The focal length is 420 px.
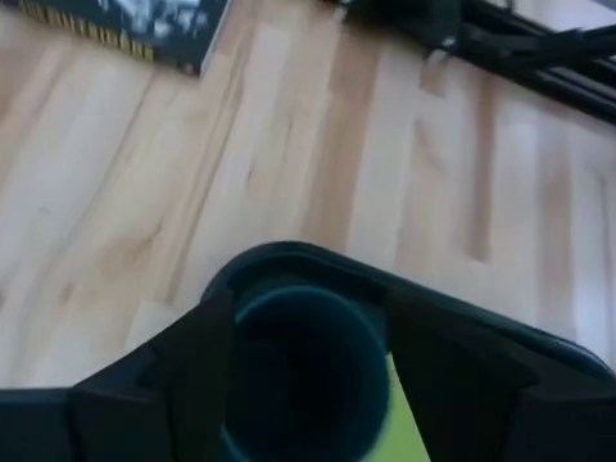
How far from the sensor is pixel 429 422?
8.6 cm

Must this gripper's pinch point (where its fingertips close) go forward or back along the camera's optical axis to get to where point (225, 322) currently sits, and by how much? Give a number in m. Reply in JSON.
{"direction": "back", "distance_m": 0.023}

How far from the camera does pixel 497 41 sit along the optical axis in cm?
42.7

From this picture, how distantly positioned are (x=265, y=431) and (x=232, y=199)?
16.2 cm

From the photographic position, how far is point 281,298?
204 mm

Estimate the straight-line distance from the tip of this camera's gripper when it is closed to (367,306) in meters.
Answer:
0.214

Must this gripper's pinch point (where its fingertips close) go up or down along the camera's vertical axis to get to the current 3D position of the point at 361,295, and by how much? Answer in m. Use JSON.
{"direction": "down", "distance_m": 0.028}

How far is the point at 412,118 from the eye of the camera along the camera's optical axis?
1.292 feet

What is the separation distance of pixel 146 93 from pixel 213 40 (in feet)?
0.239

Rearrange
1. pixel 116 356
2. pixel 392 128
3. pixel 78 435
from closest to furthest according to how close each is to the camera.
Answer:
pixel 78 435 < pixel 116 356 < pixel 392 128

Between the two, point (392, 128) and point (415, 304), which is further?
point (392, 128)

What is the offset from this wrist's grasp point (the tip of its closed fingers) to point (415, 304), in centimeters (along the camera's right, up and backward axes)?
(2.3, 0.4, 1.4)

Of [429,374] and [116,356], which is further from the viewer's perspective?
[116,356]

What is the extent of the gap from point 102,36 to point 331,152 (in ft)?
0.661

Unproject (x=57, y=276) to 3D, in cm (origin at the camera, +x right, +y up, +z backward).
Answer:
(-16.1, -2.9, -25.3)

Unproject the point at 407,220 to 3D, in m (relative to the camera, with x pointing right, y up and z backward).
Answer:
(0.082, 0.009, -0.356)

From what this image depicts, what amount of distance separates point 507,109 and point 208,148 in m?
0.309

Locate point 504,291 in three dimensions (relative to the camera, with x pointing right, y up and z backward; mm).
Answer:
(165, -52, -365)

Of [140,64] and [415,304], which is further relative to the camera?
[140,64]

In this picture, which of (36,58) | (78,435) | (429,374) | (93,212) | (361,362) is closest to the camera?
(78,435)

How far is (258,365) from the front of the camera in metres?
0.272

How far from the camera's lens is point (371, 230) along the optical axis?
34.1 cm

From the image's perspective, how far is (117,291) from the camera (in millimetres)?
262

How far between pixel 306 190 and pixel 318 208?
0.018 m

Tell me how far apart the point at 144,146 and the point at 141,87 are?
52mm

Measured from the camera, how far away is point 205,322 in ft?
0.268

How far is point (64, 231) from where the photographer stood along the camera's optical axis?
0.263 m
